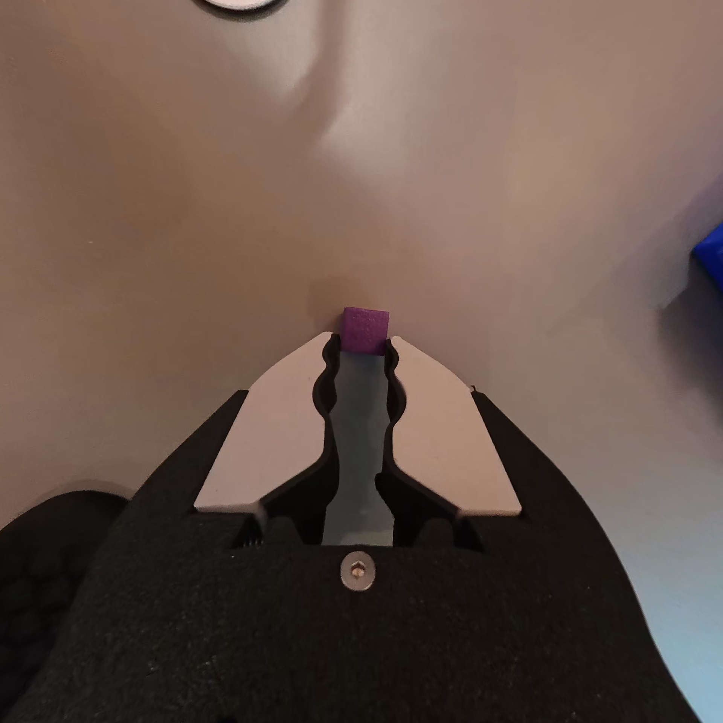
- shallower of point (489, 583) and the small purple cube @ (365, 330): point (489, 583)
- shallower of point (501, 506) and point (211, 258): point (501, 506)
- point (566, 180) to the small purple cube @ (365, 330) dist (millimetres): 130
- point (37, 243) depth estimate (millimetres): 142
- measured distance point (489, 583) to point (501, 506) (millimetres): 18
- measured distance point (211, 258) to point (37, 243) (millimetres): 79
